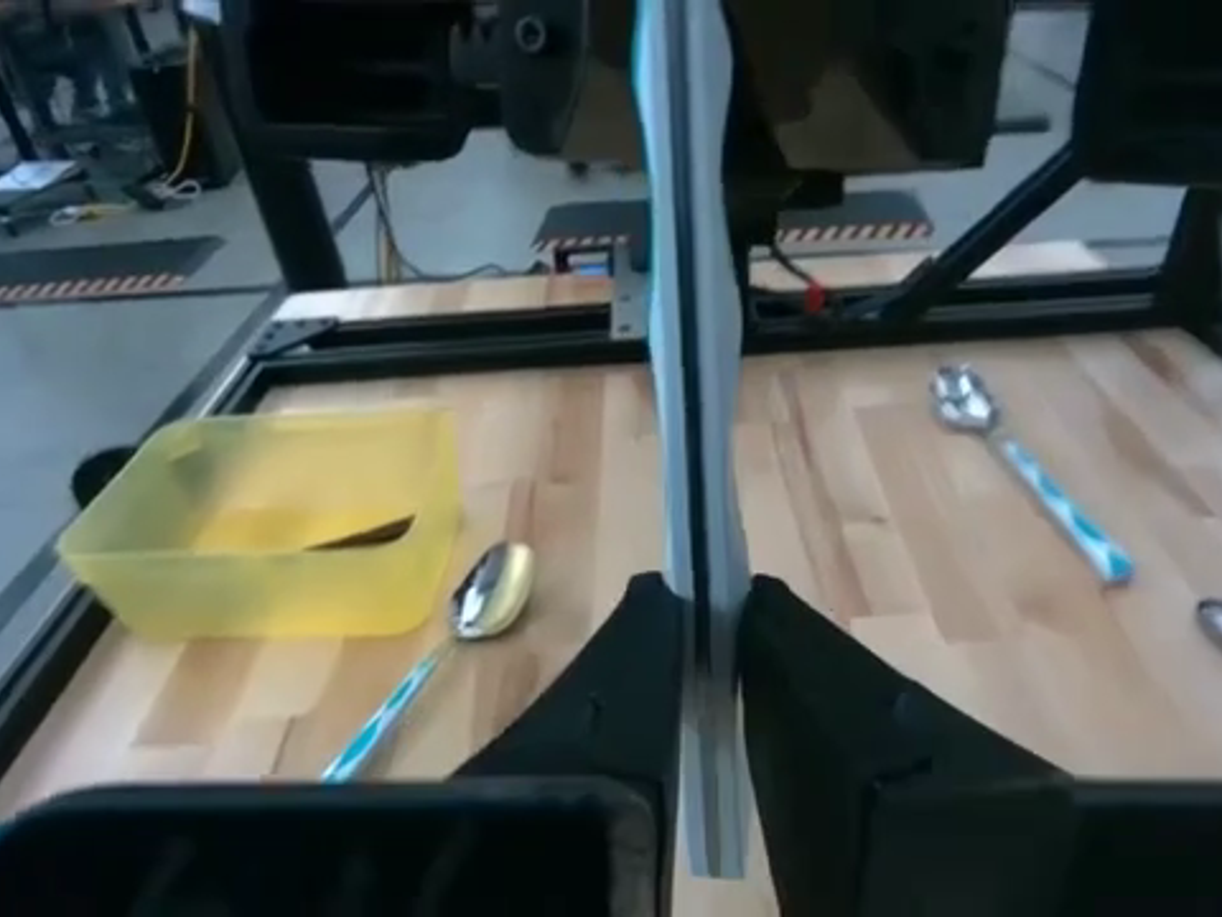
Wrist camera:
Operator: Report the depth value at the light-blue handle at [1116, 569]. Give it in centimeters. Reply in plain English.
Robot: The camera is separated from the light-blue handle at [1116, 569] by 42.4 cm.
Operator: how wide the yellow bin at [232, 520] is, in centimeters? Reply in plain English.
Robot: The yellow bin at [232, 520] measures 19.4 cm across.
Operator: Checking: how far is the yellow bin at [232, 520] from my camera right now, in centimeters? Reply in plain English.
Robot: Looking through the camera, the yellow bin at [232, 520] is about 51.9 cm away.
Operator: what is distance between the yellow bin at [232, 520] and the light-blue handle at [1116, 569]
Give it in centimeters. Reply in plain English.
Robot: A string stretched from the yellow bin at [232, 520] to the light-blue handle at [1116, 569] would measure 51.3 cm.
